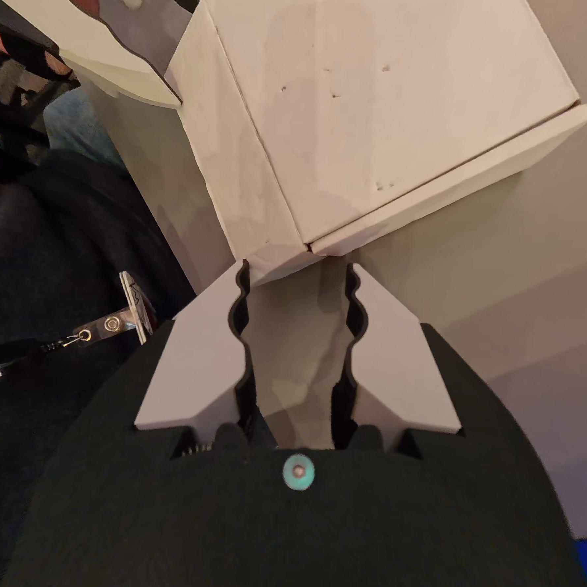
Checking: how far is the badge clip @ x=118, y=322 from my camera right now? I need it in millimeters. 164
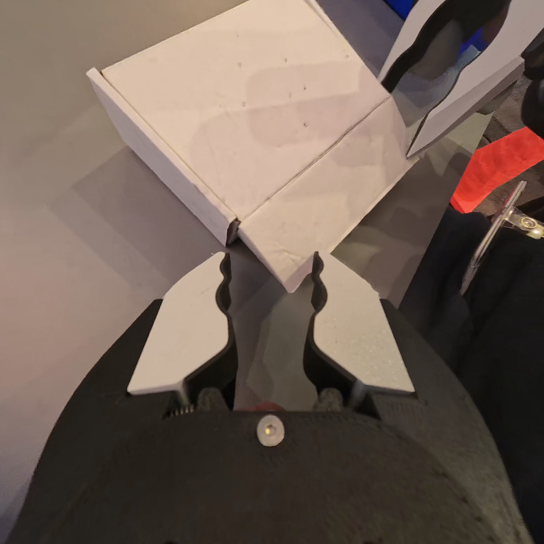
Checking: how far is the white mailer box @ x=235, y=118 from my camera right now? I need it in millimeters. 132
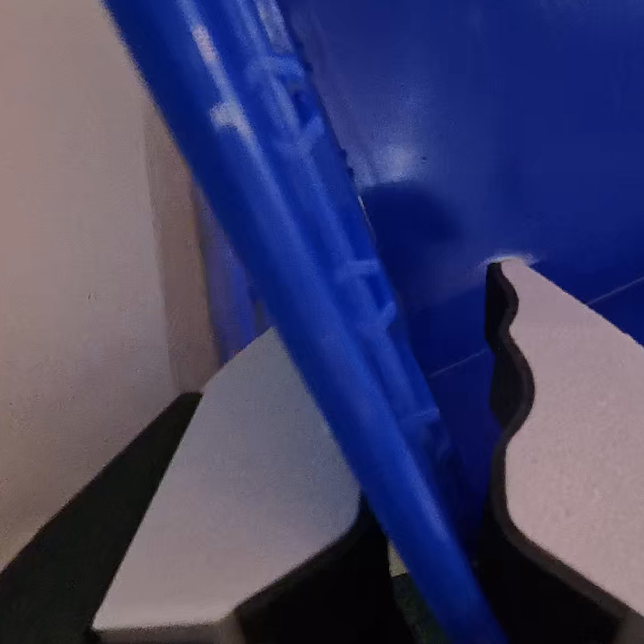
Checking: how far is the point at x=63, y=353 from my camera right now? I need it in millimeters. 289
